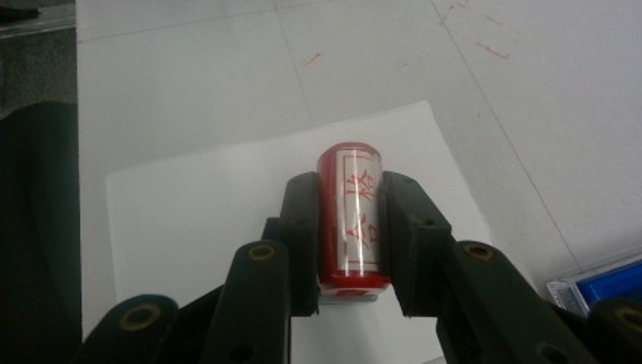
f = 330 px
How long would a straight line from the spot at (450, 326) to the spot at (455, 191) be (centimetres)? No need to be exact. Answer in JSON.
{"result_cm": 9}
How far off is the spot at (417, 193) from whoever took this picture (centimetres)? No need to be exact. Answer in JSON.
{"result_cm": 9}
Out of the spot at (450, 326) and the spot at (23, 232), which is closer in? Answer in JSON.
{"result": "spot at (450, 326)"}
distance camera the spot at (545, 78)
I need it in centimetres. No need to be exact. Answer in JSON.
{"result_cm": 18}
